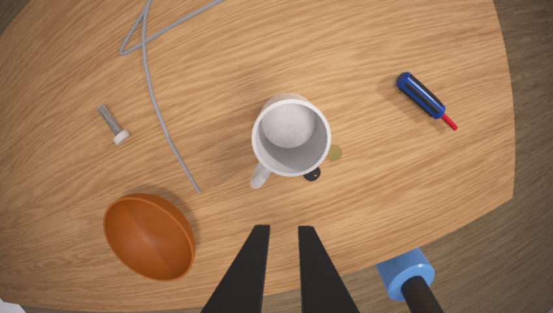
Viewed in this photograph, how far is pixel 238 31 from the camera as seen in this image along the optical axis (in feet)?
0.88

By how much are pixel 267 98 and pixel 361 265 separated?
11.31 inches

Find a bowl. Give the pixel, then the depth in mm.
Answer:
[150,237], 349 mm

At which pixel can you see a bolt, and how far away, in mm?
[113, 126], 287 mm

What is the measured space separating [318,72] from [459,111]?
0.677 feet

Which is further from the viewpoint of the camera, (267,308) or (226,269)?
(267,308)

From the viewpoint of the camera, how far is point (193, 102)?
29.4cm

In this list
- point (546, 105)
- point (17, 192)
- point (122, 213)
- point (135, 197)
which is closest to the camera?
point (135, 197)

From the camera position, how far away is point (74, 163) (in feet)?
1.05

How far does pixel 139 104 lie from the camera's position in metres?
0.29

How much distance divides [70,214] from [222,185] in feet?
1.00

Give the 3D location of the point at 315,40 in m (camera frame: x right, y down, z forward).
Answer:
(0.044, -0.132, 0.270)

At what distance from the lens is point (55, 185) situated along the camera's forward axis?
33.4 cm

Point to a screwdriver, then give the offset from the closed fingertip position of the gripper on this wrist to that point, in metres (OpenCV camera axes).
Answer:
(423,98), offset (0.168, -0.100, 0.151)

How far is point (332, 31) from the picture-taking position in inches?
10.50

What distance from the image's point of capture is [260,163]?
287 mm

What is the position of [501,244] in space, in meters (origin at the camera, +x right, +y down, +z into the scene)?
(1.809, 0.704, 1.437)

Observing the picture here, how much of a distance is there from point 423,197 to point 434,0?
273mm

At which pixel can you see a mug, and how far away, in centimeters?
(289, 138), 30.2 centimeters

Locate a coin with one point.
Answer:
(334,152)

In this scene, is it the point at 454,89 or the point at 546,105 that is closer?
the point at 454,89

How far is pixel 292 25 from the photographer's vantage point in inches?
10.46
